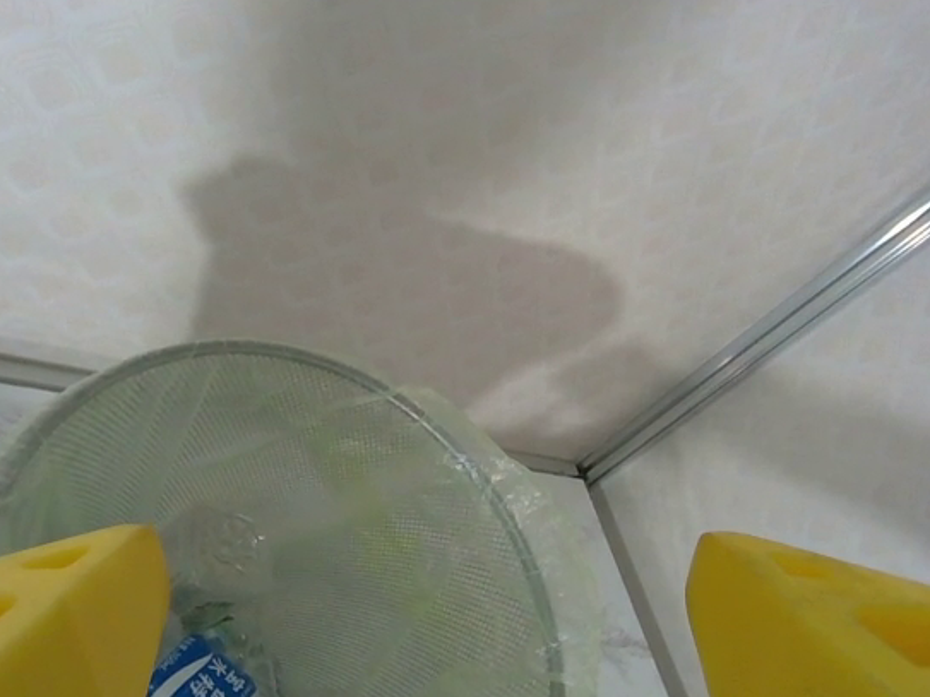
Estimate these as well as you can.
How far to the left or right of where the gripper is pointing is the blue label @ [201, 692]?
left by 4.4 inches
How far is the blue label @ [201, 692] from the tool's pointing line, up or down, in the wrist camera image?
down by 9.2 inches
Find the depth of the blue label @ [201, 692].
12.9 inches
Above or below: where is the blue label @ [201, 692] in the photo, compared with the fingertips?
below
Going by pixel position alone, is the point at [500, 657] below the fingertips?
yes
